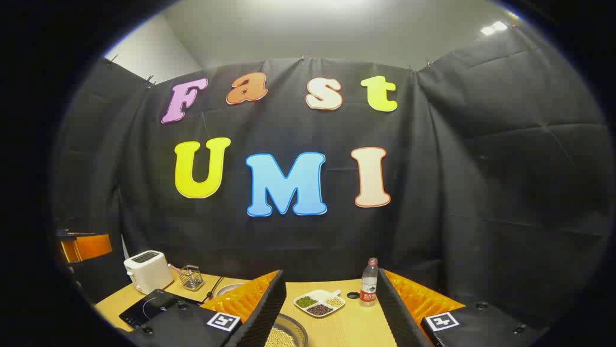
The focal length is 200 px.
For the log: distance between the surface at (198, 262) and the surface at (222, 134)? Reply in plain English.
Somewhere around 29.1 inches.
How far does the surface at (191, 273) lie from the point of view of this shot? Reply in plain English.
The surface at (191, 273) sits about 24.6 inches away.
How much is the distance from the surface at (318, 74) to the surface at (487, 219)? Reply in plain English.
They're about 45.0 inches apart.
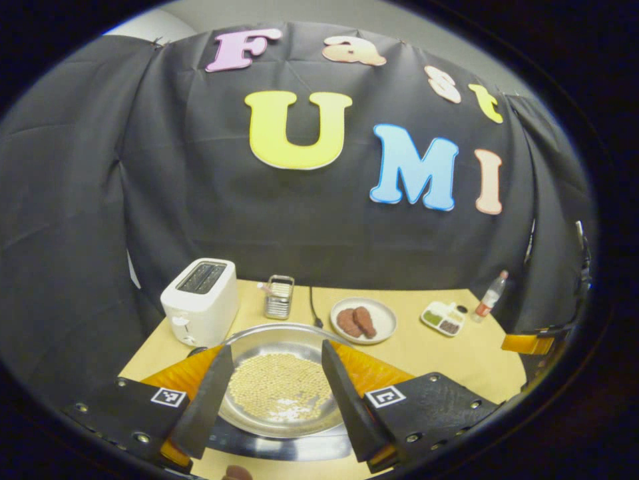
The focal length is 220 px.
For the log: distance between the surface at (426, 358) and the surface at (203, 129)? Reply in plain English.
Somewhere around 40.7 inches.
How far does the surface at (142, 202) lie from the point of view of this shot? Reply in plain English.
The surface at (142, 202) sits about 22.4 inches away.
How much is the distance from the surface at (220, 336) to the surface at (345, 397)? Reply in plain English.
They're about 17.7 inches apart.
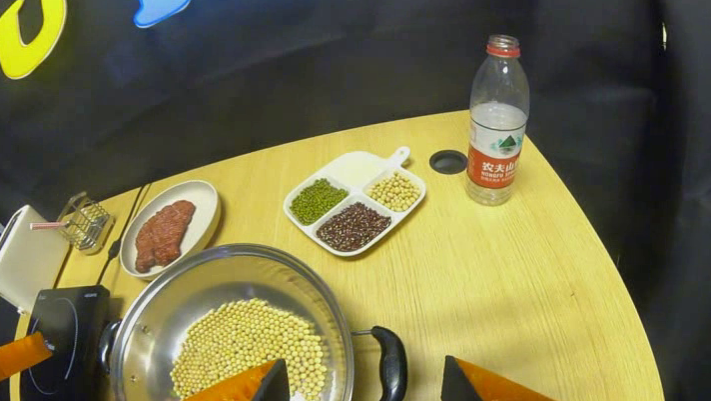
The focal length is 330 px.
For the log: distance between the surface at (113, 312) and the surface at (608, 184)? Reply in plain English.
Somewhere around 42.3 inches.
How far does the surface at (543, 330) lie from the point of view of this shot? Reply in plain English.
The surface at (543, 330) sits about 9.6 inches away.
How much is the distance from the surface at (167, 397) to the surface at (543, 330)? Reply in plain English.
They're about 16.4 inches apart.
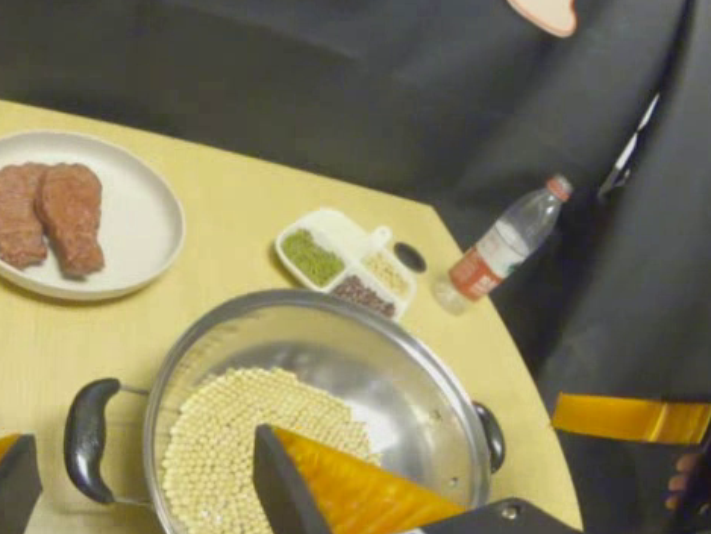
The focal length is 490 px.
For the log: distance between the surface at (131, 448) and the surface at (120, 313)? Reply in plain English.
Somewhere around 5.1 inches.
How far does the surface at (120, 313) lie from the point of view of this shot? Reply in plain English.
The surface at (120, 313) sits about 13.9 inches away.
How much is the distance from the surface at (237, 70) to the surface at (425, 214)? Reply in plain English.
They're about 16.9 inches apart.
